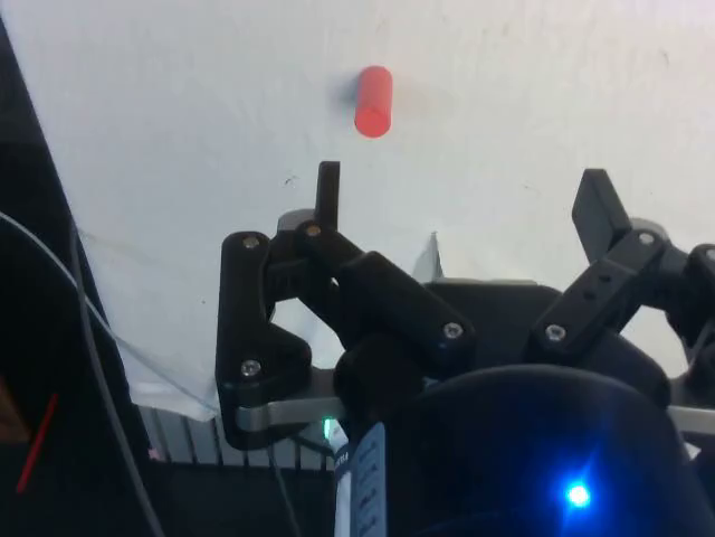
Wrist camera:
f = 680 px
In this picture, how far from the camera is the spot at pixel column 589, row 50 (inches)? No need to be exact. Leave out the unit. 22
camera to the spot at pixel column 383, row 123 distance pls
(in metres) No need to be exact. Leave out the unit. 0.54
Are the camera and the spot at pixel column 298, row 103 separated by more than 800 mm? Nope
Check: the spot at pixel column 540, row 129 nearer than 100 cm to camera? Yep
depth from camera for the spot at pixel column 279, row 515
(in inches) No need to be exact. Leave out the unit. 44
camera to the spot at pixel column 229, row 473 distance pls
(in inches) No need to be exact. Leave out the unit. 46
